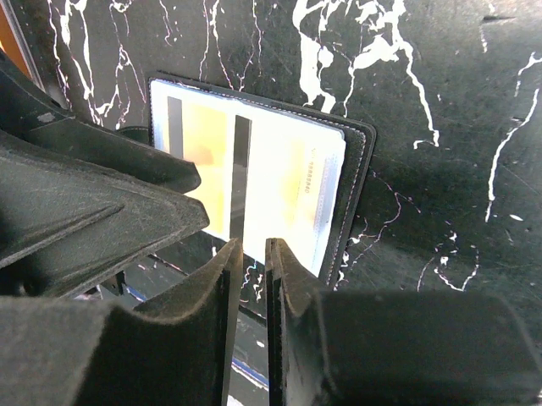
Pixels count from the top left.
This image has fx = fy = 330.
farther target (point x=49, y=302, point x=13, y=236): point x=13, y=236
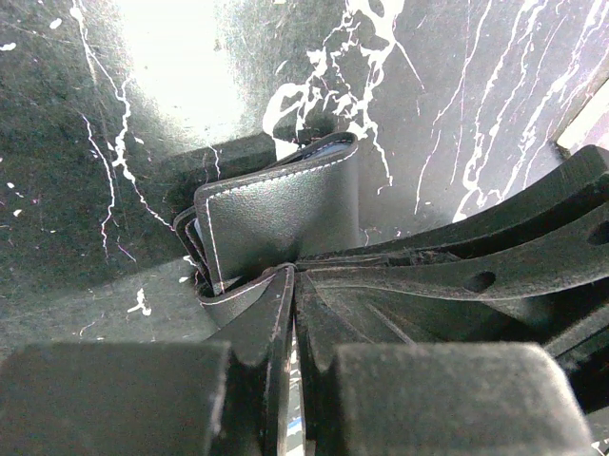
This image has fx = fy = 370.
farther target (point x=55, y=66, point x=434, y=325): point x=434, y=325
